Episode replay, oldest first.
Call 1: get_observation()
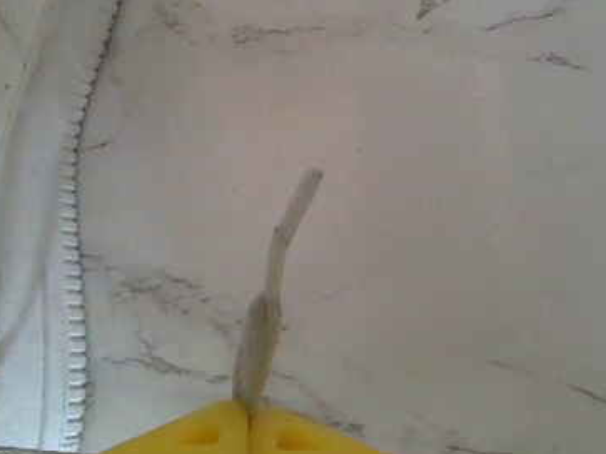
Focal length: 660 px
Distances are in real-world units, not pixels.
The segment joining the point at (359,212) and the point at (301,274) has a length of 2.2 centimeters.
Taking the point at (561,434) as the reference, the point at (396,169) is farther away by 2.5 centimeters.
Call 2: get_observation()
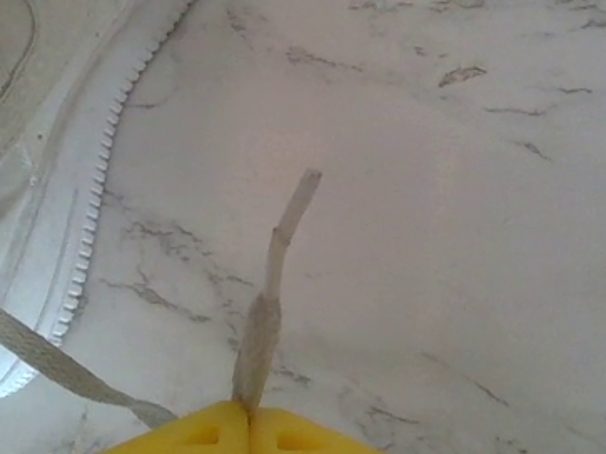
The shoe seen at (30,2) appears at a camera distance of 18.8 centimeters.
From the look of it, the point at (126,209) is 23.9 centimeters from the camera.
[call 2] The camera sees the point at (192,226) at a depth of 22.6 centimeters.
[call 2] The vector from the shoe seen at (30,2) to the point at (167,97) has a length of 6.9 centimeters.
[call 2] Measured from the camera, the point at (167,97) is 24.8 centimeters away.
